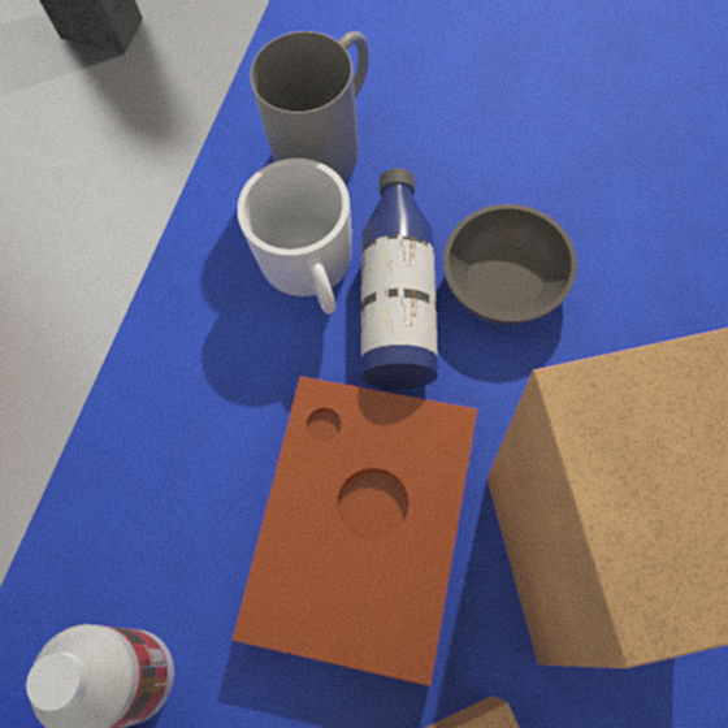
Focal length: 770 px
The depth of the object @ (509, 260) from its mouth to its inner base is 0.029 m.
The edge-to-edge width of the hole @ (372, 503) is 0.052 m.
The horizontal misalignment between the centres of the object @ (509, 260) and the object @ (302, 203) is 0.173 m.
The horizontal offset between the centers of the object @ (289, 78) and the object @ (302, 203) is 0.103 m.
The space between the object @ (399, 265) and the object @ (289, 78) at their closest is 0.036 m.
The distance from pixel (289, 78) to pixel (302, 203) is 0.108 m.
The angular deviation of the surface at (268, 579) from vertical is 90 deg.
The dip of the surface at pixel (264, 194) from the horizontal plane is 88 deg.
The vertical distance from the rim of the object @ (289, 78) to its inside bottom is 0.101 m.
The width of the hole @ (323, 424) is 0.027 m.
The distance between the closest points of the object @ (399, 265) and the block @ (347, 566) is 0.008 m.
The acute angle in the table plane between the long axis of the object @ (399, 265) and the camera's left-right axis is 90 deg.
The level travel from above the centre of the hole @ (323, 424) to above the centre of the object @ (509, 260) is 0.200 m.
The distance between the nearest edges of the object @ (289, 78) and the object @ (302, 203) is 0.019 m.
